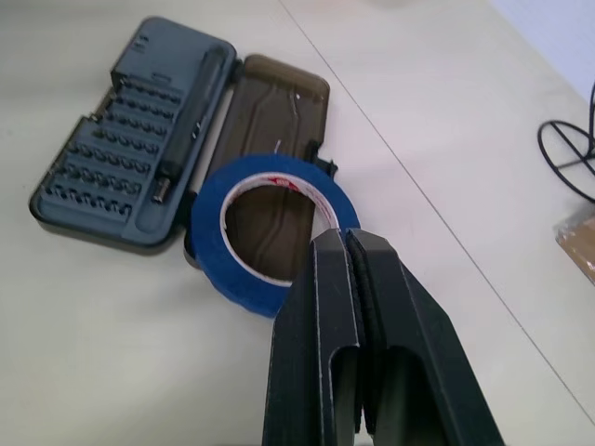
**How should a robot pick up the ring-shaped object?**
Open the jaws, put one inside the ring's hole and one outside, then gently pinch the rim and lift.

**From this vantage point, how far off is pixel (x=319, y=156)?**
32.3 centimetres.

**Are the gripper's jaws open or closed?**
The gripper's jaws look closed, with their tips together.

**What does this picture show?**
A dark gripper reaches over a pale surface where a roll of blue tape rests on an open case of screwdriver bits, with a black cable off to the right.

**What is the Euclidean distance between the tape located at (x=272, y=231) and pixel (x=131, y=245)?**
9.2 centimetres.

